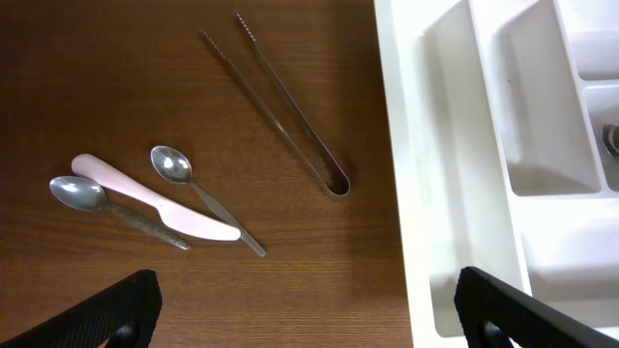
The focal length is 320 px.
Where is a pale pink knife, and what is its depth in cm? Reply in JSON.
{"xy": [181, 218], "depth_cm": 28.7}
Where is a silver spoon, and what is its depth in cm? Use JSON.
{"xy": [75, 189], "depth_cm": 27.5}
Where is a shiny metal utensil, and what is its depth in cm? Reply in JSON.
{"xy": [338, 192], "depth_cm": 29.9}
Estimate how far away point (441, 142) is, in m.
0.313
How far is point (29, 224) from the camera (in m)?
0.284
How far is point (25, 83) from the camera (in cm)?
31.6
